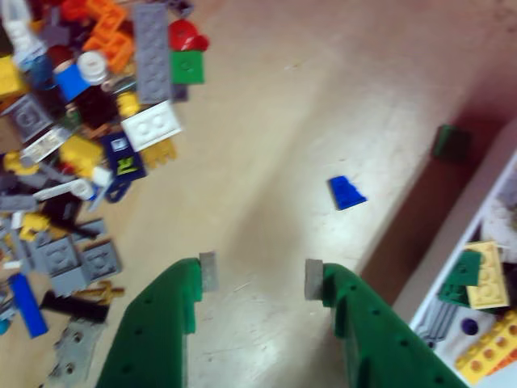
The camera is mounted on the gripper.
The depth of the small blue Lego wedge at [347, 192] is 21.5 centimetres.
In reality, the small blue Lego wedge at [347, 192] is 2.0 centimetres wide.
